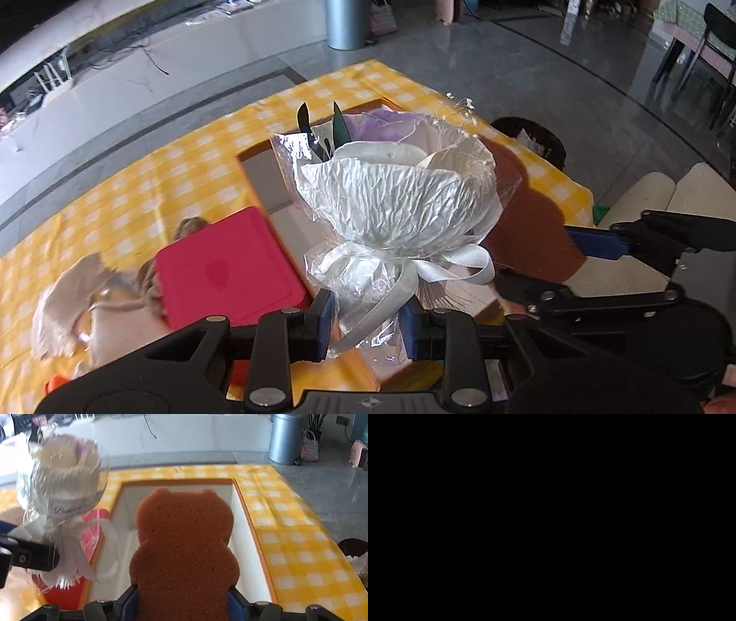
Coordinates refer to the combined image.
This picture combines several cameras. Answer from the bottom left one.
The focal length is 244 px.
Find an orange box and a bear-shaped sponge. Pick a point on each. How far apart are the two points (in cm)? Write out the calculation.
Orange box: at (255, 539), depth ≈ 31.4 cm
Bear-shaped sponge: at (184, 561), depth ≈ 13.0 cm
Difference across the image ≈ 9.4 cm
Depth difference = 31.4 − 13.0 = 18.4 cm
Total distance = √(difference across the image² + depth difference²) = √(9.4² + 18.4²) = 20.7 cm
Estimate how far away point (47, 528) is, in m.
0.139
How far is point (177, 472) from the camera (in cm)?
67.6
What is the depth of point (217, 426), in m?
1.663
